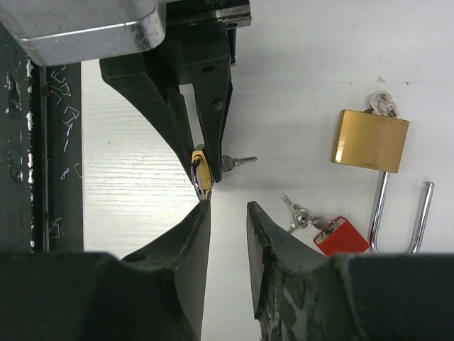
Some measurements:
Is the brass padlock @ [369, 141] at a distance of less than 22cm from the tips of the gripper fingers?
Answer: yes
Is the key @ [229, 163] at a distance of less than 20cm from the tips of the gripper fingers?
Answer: yes
